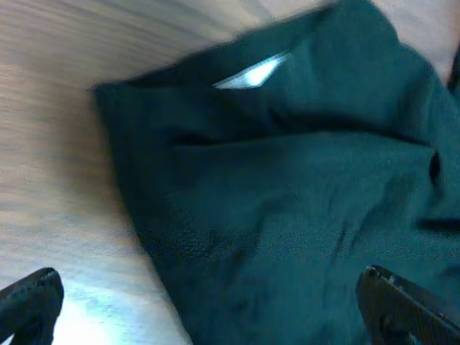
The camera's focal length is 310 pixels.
How far must the jaws travel forward to reach the level of the dark fabric at (331,172)?
Answer: 157 millimeters
How far apart sideways are the gripper tips and the dark fabric at (331,172), and in what direction?
Answer: Right: 97 millimeters
